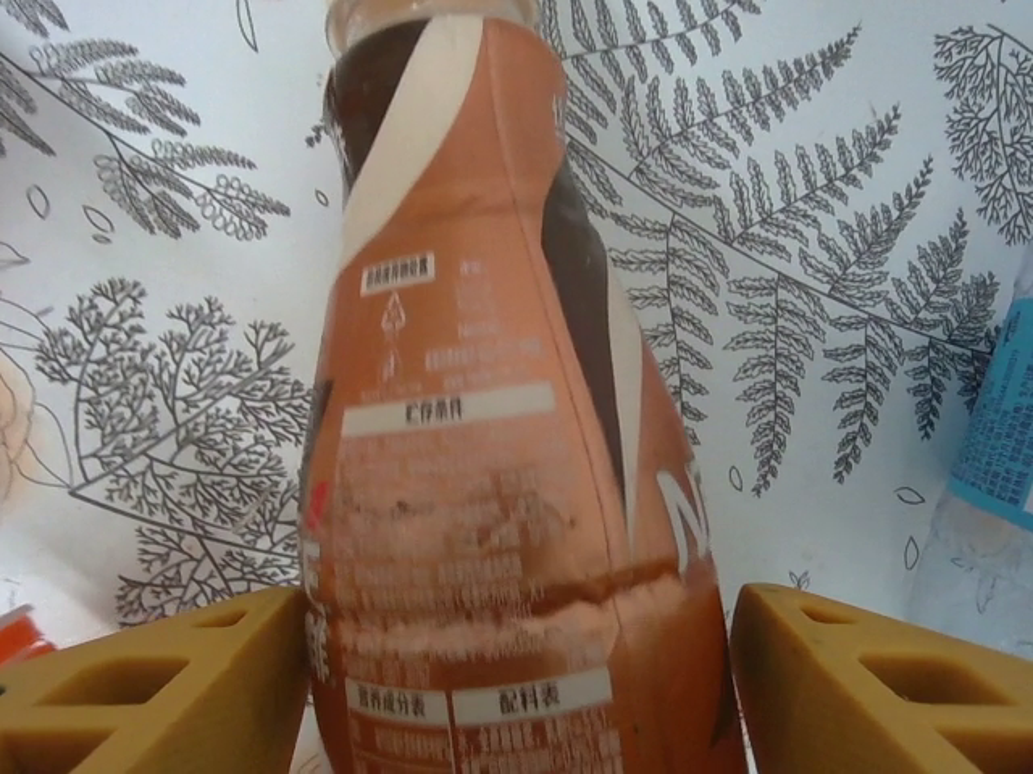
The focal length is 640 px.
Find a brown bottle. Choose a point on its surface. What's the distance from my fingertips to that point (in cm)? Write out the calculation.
Where the fingertips would meet: at (522, 617), depth ≈ 9.4 cm
Brown bottle: at (510, 579), depth ≈ 6.6 cm
Ahead = object depth - fingertip depth = 6.6 - 9.4 = -2.8 cm
Right of the fingertips ≈ -0.1 cm
Down from the fingertips ≈ -1.4 cm
Total distance = √(ahead² + right² + down²) = √((-2.8)² + (-0.1)² + (-1.4)²) = 3.1 cm
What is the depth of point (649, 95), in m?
0.12
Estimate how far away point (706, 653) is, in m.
0.07
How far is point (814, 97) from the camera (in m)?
0.13
